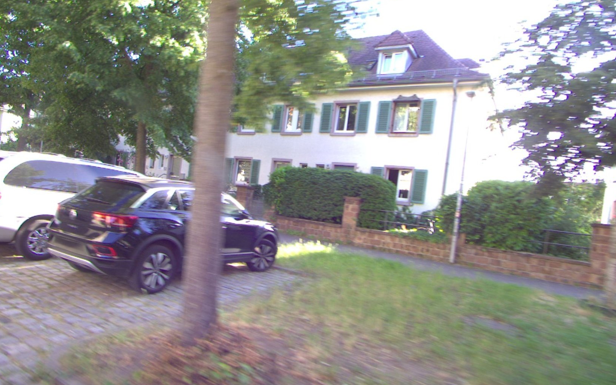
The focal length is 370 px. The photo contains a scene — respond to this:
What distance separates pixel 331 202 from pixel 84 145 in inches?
356

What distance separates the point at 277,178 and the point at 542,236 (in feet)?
29.0

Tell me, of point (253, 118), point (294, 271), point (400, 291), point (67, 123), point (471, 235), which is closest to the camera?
point (253, 118)

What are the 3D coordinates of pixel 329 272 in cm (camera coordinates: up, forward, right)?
(-153, 731, 41)

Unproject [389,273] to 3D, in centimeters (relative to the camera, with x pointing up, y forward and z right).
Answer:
(-162, 768, 169)

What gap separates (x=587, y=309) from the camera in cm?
611

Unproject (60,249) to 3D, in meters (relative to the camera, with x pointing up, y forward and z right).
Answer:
(-0.72, 4.76, -3.23)

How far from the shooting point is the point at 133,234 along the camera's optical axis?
186 inches

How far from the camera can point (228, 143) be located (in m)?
2.89

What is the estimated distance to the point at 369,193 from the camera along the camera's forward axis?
41.0ft

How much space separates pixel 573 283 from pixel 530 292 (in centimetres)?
343

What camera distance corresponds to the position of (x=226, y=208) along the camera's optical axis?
9.25 ft

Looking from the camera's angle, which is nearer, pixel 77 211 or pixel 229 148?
pixel 229 148

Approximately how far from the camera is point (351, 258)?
8.67 meters

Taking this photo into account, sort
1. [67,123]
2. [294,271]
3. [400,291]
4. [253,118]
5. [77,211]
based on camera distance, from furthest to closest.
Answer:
1. [67,123]
2. [294,271]
3. [400,291]
4. [77,211]
5. [253,118]

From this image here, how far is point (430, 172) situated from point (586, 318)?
973 cm

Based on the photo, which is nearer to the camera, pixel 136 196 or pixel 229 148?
pixel 229 148

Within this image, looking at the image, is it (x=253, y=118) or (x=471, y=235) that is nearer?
(x=253, y=118)

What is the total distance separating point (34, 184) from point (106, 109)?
703 centimetres

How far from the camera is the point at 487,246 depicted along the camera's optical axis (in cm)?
1050

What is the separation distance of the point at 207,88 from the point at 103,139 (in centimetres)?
1226

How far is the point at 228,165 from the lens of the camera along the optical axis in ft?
9.57

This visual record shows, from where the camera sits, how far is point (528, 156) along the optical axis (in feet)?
22.1
